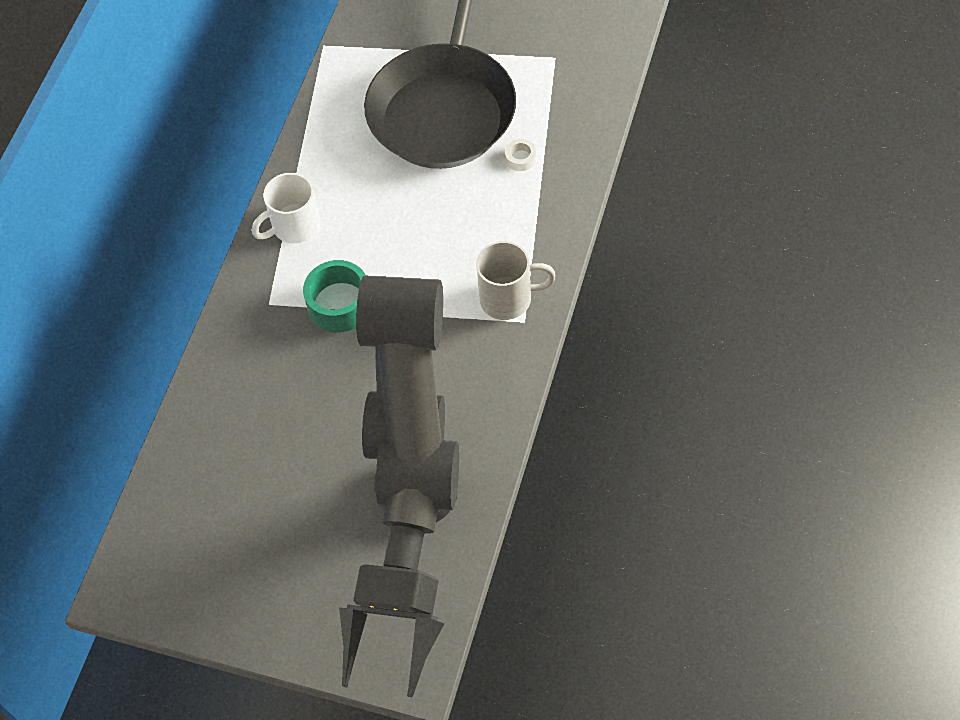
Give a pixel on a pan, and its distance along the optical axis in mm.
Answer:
[441,101], 2496 mm

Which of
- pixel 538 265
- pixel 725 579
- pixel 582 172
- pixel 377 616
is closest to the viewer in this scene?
pixel 377 616

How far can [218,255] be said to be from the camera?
3.17 meters

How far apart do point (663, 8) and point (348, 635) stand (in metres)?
1.22

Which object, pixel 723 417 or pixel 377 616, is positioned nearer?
pixel 377 616

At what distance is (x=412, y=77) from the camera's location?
251.8 centimetres

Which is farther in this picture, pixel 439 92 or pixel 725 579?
pixel 725 579

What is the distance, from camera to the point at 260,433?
2.22 metres

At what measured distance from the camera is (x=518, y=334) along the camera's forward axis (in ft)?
7.48

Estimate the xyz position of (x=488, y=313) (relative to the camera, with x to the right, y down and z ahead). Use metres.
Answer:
(0.013, -0.068, 2.293)

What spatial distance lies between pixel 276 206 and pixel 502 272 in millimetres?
369

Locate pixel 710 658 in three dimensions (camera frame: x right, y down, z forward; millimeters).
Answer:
(430, 557, 2907)

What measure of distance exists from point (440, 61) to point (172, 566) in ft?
3.04

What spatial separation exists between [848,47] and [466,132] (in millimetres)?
1493

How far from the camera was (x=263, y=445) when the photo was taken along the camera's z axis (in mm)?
2211

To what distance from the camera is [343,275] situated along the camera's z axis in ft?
7.61

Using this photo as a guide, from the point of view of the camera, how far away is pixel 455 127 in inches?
97.20

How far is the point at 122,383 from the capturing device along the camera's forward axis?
9.349 ft
